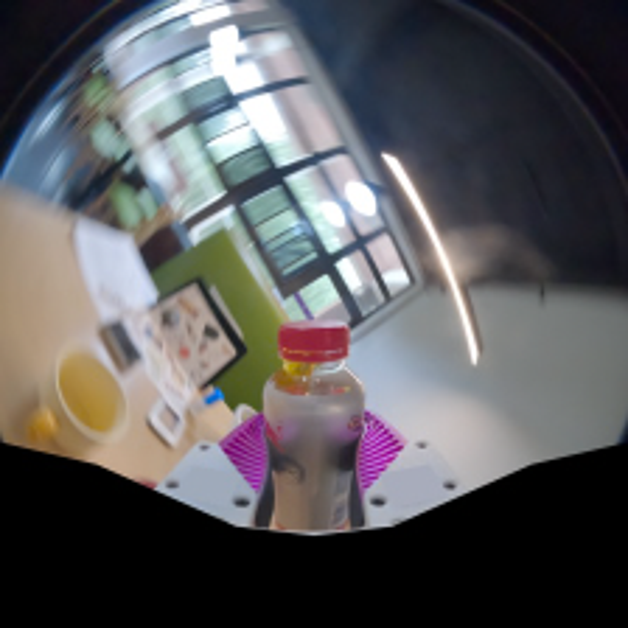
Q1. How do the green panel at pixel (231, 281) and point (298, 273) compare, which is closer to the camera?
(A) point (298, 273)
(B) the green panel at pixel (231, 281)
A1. B

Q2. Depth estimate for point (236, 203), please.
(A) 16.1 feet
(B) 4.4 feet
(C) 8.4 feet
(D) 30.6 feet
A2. C

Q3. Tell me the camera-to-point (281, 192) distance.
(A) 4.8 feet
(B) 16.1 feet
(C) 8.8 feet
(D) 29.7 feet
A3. C

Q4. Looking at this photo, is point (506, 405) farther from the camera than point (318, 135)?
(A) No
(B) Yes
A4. A

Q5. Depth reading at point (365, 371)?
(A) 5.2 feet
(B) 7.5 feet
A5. B

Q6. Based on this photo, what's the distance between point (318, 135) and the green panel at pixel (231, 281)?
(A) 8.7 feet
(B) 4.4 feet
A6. A

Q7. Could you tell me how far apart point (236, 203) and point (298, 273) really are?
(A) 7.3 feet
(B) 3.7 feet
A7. B

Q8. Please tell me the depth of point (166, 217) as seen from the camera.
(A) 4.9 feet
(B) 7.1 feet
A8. A

